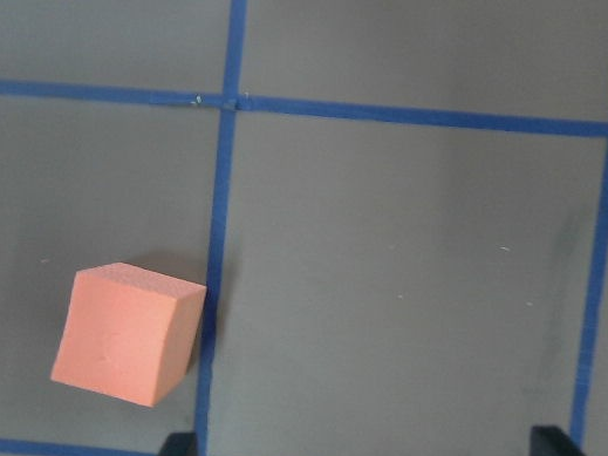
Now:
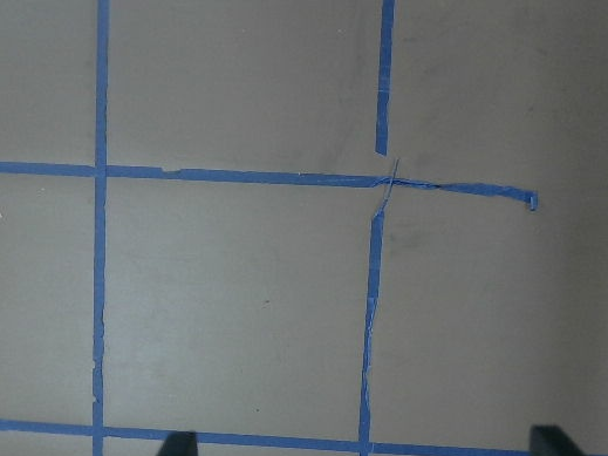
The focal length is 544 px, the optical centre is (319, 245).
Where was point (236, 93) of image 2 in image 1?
[386, 374]
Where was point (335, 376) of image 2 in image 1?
out of view
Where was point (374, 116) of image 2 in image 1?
[567, 414]
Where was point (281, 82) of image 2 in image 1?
[447, 364]
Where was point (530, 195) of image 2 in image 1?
out of view
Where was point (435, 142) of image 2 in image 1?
out of view
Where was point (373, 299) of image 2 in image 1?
out of view
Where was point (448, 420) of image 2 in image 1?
out of view
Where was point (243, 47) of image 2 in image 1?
[399, 317]
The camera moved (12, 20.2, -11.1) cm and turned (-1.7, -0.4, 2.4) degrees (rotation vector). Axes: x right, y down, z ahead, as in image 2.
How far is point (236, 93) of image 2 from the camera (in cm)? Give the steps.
In image 1: (386, 374)
Lens distortion: small
Without the rotation = (386, 374) rotated by (1.7, 0.4, -2.4) degrees = (394, 354)
Shift in y = 354 - 93 = 261 px
Pixels from centre = 354 - 245 = 109 px
Depth = (focal length * move down - pixels from centre * move ahead) / shift = (544 * 20.2 - 109 * (-11.1)) / 261 = (10988.8 - (-1209.9)) / 261 = 12198.7 / 261 = 46.7 cm
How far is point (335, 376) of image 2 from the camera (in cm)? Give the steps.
In image 1: out of view, so can't triangulate
Depth ~ 48.9 cm
